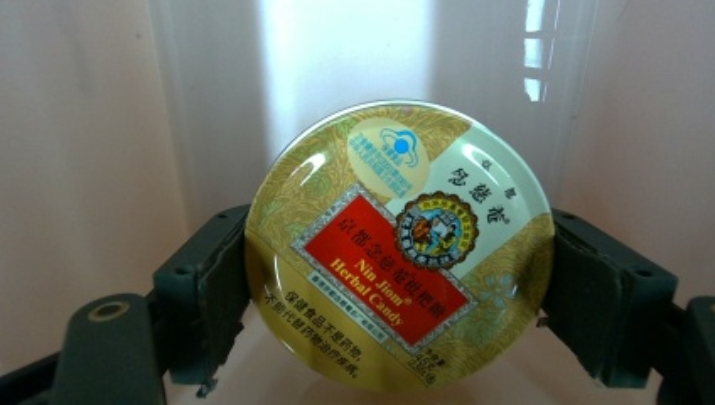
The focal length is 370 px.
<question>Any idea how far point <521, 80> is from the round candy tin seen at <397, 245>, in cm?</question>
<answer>8.8</answer>
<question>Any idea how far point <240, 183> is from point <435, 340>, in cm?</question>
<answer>9.3</answer>
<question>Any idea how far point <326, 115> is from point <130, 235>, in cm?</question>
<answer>9.2</answer>
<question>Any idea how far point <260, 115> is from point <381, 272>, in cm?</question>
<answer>8.2</answer>
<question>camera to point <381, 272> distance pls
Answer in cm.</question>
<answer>7.1</answer>
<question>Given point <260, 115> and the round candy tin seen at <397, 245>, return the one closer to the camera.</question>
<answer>round candy tin seen at <397, 245></answer>
